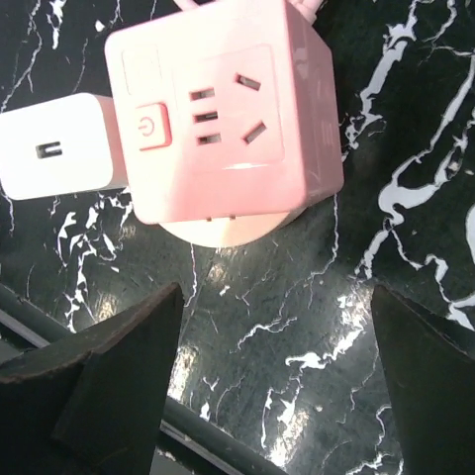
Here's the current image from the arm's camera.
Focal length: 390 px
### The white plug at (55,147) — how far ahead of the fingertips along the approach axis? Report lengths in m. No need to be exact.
About 0.03m

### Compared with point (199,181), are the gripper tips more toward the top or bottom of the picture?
Bottom

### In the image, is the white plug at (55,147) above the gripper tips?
Yes

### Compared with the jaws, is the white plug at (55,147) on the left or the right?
Left

